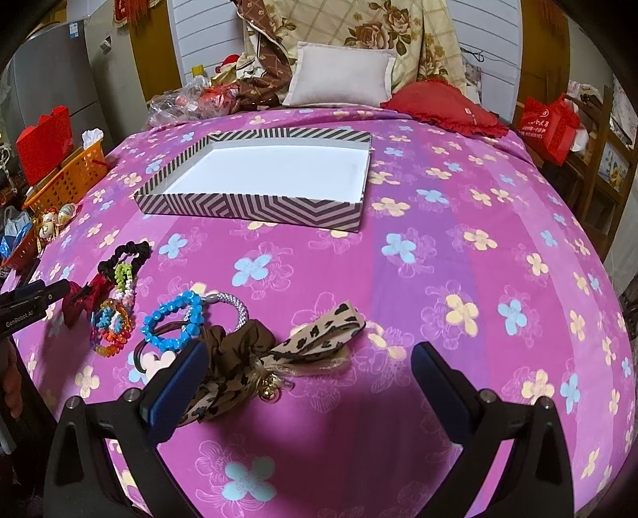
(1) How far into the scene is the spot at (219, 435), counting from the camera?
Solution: 13.2 centimeters.
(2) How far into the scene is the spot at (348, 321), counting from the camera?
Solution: 13.1 centimeters.
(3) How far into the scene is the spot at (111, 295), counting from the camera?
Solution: 21.7 centimeters.
